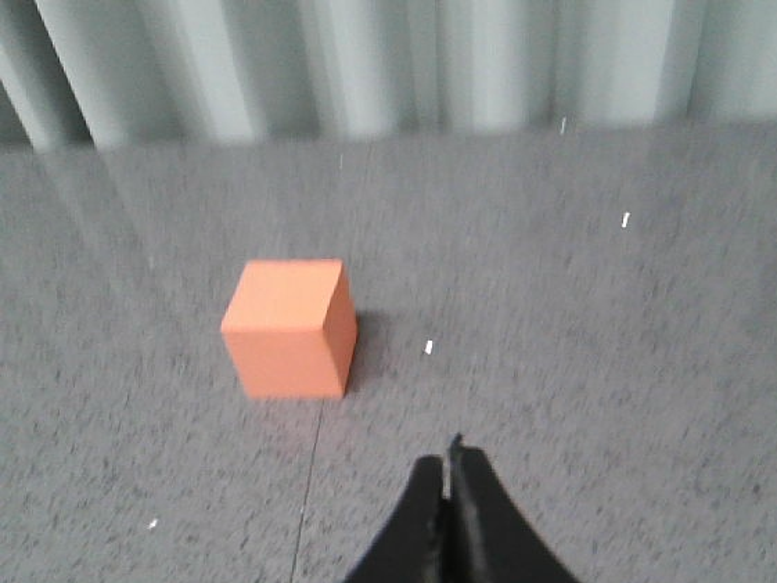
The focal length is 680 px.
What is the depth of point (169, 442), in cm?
40.5
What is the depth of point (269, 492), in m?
0.376
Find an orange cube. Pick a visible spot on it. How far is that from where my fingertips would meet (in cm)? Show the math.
Where the fingertips would meet: pixel (456, 503), depth ≈ 11.7 cm
Orange cube: pixel (291, 319), depth ≈ 38.7 cm
Ahead = object depth − fingertip depth = 38.7 − 11.7 = 27.0 cm
Right of the fingertips ≈ -8.7 cm
Down from the fingertips ≈ -3.0 cm
Distance = √(ahead² + right² + down²) = √(27.0² + (-8.7)² + (-3.0)²) = 28.5 cm
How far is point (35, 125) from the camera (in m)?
0.668
